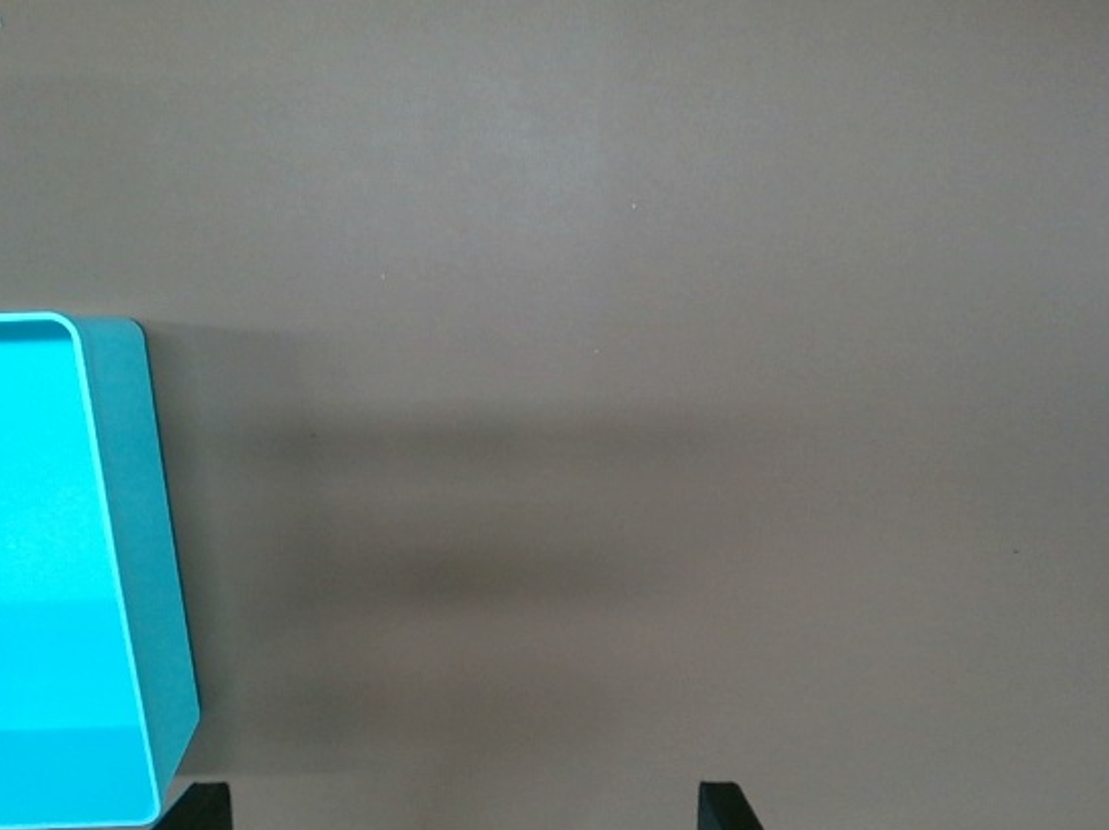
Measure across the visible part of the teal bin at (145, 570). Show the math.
Actual size ~ 33.4 cm
Opposite edges: (29, 314), (29, 828)
Size in pixels = 828 - 314 = 514 px
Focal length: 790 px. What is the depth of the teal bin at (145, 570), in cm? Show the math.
Depth = focal length * actual size / size in pixels = 790 * 33.4 / 514 = 51.3 cm
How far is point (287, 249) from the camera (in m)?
0.499
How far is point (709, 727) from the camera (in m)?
0.610
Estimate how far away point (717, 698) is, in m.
0.603
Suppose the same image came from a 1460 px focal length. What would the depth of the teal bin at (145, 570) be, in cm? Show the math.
Depth = focal length * actual size / size in pixels = 1460 * 33.4 / 514 = 94.9 cm
